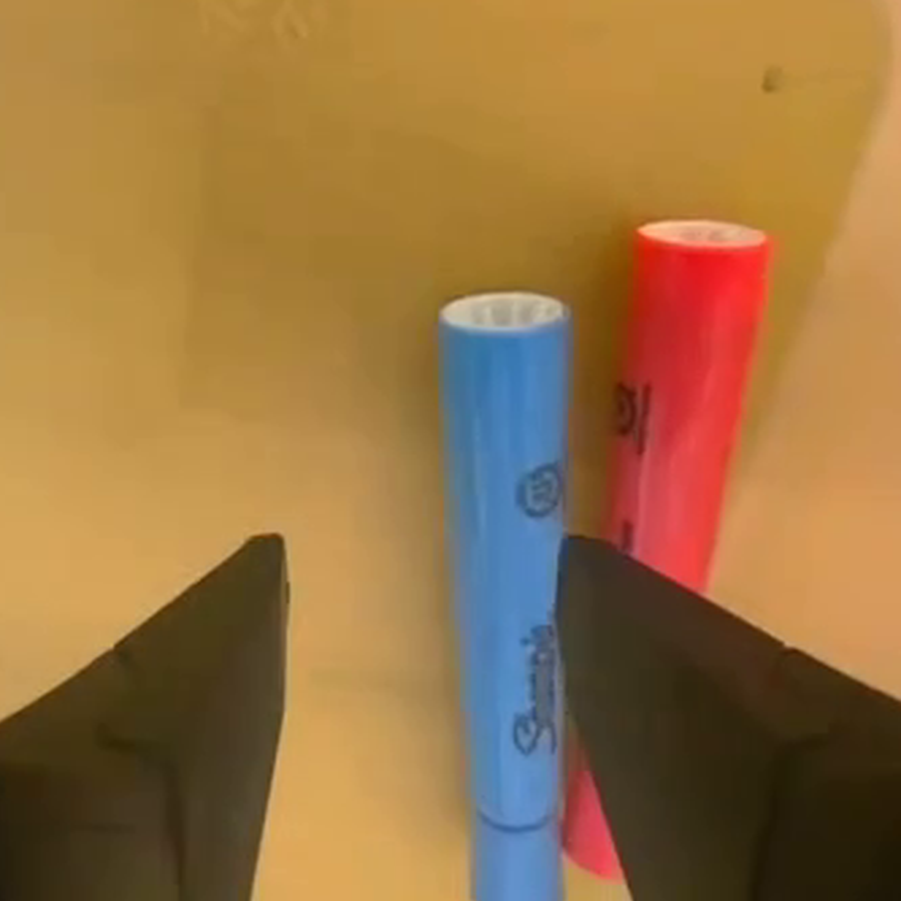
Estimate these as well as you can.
1. which way in the cam pic up or down so the jaws face the red marker at (696, 298)
Up
2. In the picture from the camera on the wrist, what's the up/down difference between the blue marker at (504, 328) and the gripper's direction line?
Up: 2.7 centimeters
3. The red marker at (696, 298) — left of the gripper or not? True or false?
False
4. Tell me the sideways distance I'd have to cover to line up with the blue marker at (504, 328).
Right: 1.1 centimeters
5. Could you estimate how far the red marker at (696, 298) is from the camera?
11.7 centimeters
